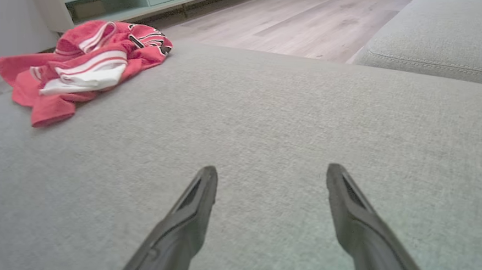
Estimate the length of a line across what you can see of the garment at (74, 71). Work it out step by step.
Physical size ~ 22.4 cm
Edge pixels: (12, 97), (163, 34)
Size in pixels = sqrt((163 - 12)**2 + (97 - 34)**2) = 164 px
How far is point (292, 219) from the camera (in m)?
0.158
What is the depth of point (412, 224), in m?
0.147
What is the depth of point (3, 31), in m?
1.595
